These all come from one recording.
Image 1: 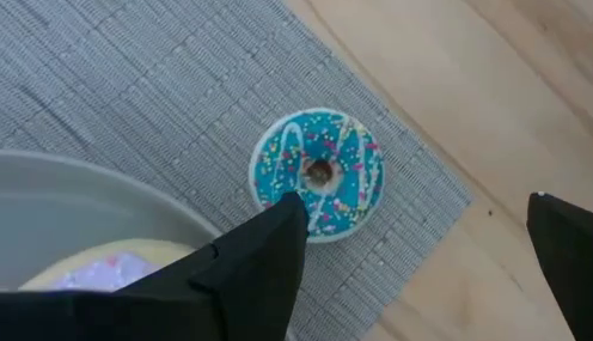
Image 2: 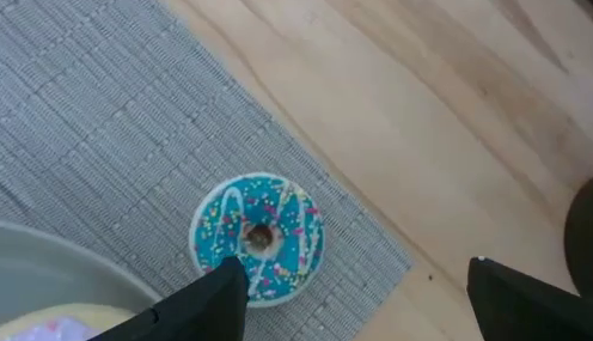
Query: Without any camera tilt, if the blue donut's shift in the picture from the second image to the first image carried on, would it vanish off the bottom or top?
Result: top
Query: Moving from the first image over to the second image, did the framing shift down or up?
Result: up
